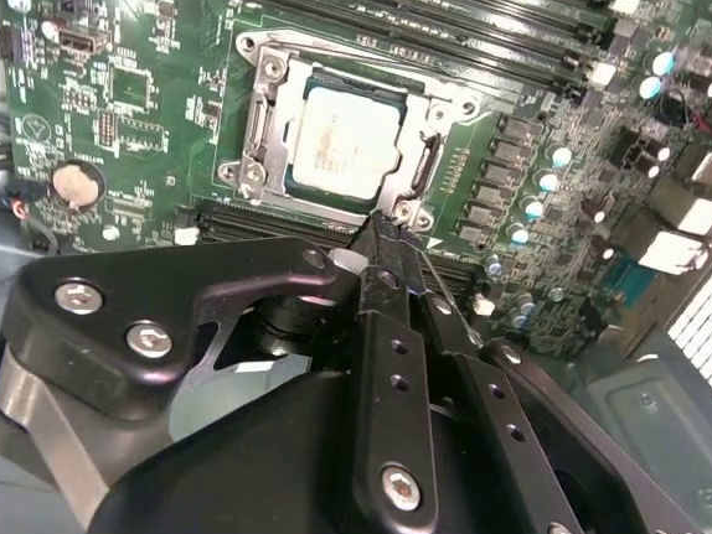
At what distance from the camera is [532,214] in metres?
0.225

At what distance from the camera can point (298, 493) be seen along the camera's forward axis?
0.062 metres

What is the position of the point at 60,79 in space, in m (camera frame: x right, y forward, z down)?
(-0.123, 0.202, -0.078)

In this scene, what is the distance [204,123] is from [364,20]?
7.9cm

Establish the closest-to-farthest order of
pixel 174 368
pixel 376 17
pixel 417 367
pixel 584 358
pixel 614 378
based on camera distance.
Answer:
pixel 174 368, pixel 417 367, pixel 376 17, pixel 614 378, pixel 584 358

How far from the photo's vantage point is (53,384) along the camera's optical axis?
2.61 inches

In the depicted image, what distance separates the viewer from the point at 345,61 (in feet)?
0.643

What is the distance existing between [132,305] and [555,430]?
8.4cm

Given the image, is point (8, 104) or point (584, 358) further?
point (584, 358)

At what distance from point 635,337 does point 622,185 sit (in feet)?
0.247

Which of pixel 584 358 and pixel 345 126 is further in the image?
pixel 584 358

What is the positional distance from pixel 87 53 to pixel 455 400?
198mm

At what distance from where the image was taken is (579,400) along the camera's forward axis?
230mm

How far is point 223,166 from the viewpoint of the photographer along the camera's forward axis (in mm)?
222

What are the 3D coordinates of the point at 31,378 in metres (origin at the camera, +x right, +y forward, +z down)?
(-0.045, 0.067, 0.016)

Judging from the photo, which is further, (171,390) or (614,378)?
(614,378)

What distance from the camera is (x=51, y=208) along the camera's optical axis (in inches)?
9.19

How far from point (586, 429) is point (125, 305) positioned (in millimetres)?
91

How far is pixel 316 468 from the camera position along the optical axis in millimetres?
67

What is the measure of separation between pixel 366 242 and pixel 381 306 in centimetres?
4.5

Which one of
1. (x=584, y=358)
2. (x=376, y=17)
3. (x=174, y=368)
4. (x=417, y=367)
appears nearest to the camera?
(x=174, y=368)

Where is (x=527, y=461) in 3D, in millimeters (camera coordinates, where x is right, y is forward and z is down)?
(27, 77, 31)

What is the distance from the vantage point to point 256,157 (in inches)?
8.51
